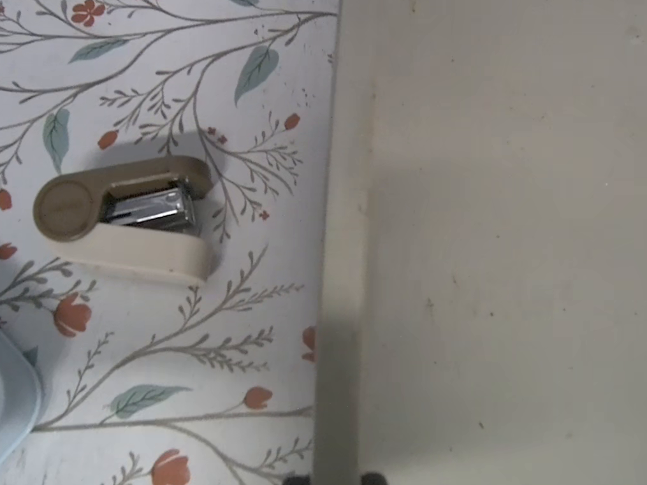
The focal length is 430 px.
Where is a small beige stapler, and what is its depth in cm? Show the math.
Position in the image: (113, 215)
Opposite edges: (123, 164), (123, 272)
Size in the image = 272 - 164 = 108 px
Physical size ≈ 4.1 cm
Depth = focal length × physical size / size in the image = 430 × 4.1 / 108 = 16.3 cm
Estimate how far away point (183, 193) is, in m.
0.177
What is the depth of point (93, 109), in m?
0.207
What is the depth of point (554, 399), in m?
0.129
